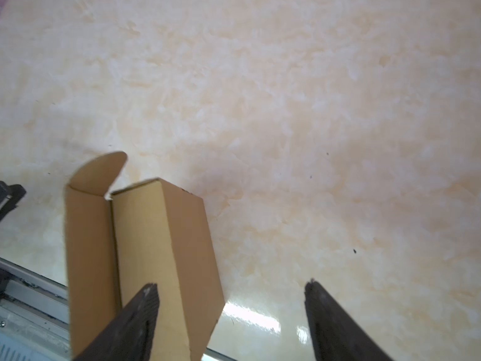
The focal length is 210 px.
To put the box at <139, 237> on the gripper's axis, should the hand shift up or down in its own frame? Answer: down
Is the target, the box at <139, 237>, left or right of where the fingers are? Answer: left
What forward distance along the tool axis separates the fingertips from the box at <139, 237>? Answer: 7.9 centimetres
